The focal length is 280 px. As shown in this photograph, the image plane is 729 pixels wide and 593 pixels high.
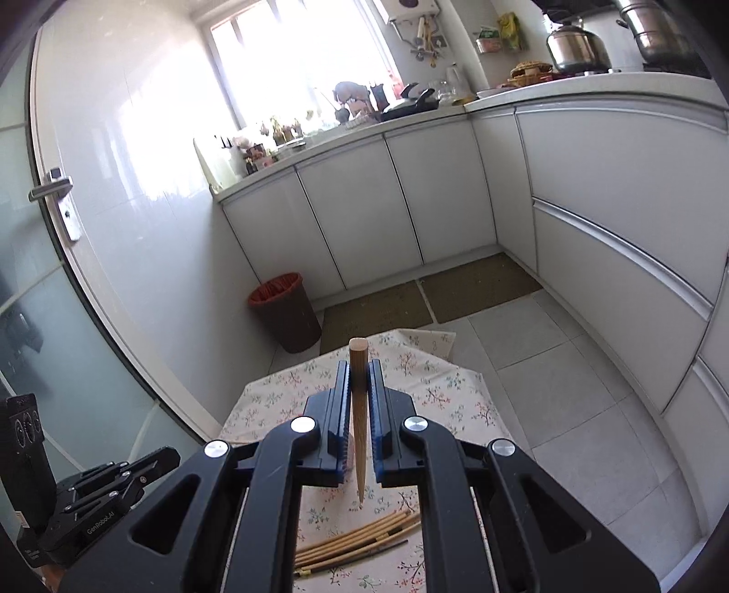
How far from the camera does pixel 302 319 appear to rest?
120.3 centimetres

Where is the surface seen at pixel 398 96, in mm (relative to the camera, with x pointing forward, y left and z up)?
(1366, -235, 1245)

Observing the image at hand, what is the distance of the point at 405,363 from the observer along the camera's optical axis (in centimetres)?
60.4

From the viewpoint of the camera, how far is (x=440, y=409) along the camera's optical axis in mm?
477

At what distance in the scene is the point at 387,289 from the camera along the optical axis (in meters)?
1.436

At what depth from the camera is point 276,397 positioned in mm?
649

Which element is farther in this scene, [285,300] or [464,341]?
[285,300]

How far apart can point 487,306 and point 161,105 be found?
5.401 ft

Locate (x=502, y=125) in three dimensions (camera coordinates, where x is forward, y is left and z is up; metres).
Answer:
(0.764, -0.510, 0.630)

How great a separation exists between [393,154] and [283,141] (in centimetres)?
85.2

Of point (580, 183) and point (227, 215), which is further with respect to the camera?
point (227, 215)

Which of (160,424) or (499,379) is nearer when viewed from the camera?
(160,424)

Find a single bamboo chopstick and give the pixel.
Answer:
[359, 411]

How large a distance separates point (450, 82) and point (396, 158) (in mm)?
747

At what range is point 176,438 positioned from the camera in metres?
0.487

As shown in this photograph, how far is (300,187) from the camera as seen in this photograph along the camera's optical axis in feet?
3.743

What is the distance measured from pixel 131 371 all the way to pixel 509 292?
4.267 ft

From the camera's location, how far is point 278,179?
1.119 meters
